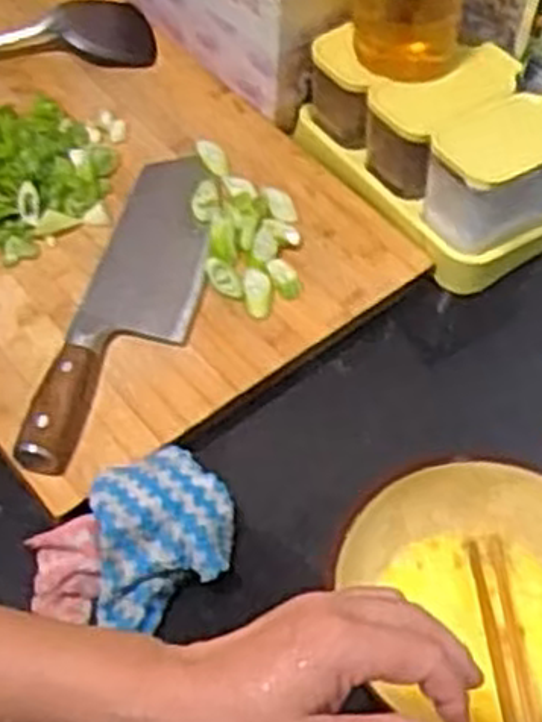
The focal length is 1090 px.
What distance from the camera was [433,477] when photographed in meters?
0.66

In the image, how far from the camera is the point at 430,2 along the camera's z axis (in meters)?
0.78

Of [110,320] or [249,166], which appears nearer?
[110,320]

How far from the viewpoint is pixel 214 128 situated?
0.86 meters

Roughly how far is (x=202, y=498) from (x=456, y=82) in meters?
0.36

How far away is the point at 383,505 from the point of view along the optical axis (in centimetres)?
66.7

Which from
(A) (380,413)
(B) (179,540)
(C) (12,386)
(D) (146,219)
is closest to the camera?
(B) (179,540)

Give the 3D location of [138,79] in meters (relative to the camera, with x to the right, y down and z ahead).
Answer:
(-0.110, -0.235, 0.892)

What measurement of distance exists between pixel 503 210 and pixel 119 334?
278mm

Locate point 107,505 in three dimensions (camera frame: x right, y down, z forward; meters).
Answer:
(-0.099, 0.087, 0.660)

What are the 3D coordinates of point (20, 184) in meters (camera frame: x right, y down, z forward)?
(-0.188, -0.133, 0.802)

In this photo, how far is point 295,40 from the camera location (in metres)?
0.81

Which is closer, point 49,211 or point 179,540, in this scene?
point 179,540

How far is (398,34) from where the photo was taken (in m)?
0.79

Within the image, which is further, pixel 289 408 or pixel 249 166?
pixel 289 408

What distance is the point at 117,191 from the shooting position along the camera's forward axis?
32.54 inches

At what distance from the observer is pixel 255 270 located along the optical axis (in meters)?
0.78

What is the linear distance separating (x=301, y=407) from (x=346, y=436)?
48mm

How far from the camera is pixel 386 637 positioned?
452 millimetres

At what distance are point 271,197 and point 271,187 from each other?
0.01 metres

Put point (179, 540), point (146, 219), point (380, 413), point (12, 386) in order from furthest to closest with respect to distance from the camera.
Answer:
point (380, 413) → point (146, 219) → point (12, 386) → point (179, 540)

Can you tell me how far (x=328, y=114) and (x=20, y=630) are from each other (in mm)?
521

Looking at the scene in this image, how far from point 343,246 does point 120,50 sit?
279 millimetres
